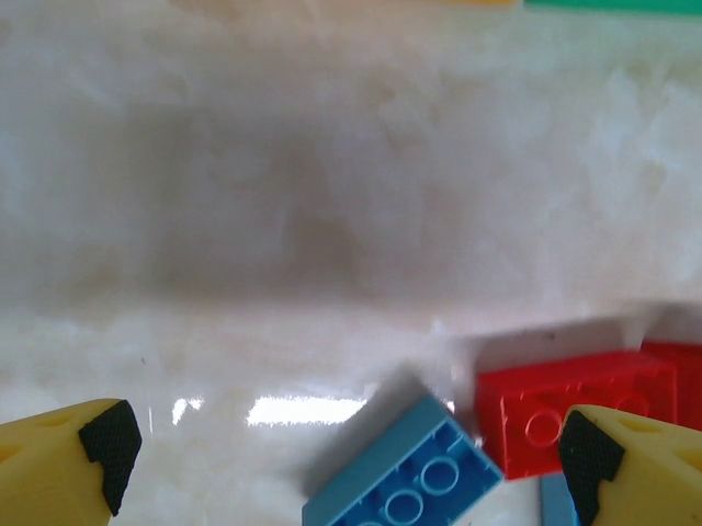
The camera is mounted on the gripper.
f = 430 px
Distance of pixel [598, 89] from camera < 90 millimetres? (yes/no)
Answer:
no
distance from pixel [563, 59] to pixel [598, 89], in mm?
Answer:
Best guess: 17 millimetres.
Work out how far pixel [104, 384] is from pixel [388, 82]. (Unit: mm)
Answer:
About 142 millimetres, straight-line.
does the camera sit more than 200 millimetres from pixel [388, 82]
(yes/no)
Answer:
no
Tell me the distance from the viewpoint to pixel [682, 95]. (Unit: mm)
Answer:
158 millimetres or so.
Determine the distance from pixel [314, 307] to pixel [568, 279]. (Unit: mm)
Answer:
That's roughly 96 millimetres.
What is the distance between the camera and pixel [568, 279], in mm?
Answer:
Close to 162 millimetres.
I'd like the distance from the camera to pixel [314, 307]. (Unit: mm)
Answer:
That's 153 millimetres.
